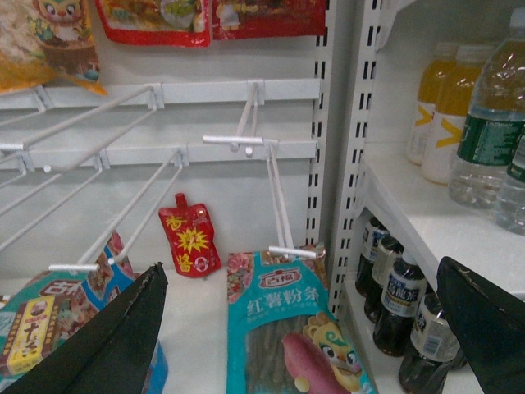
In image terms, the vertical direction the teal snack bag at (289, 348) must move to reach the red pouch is up.
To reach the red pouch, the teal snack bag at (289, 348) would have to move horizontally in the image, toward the left.
